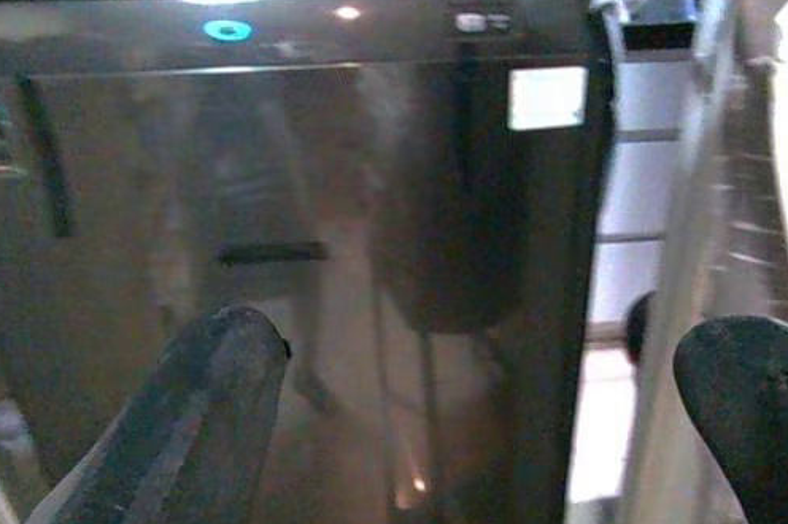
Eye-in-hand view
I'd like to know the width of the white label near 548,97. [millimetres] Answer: About 61mm
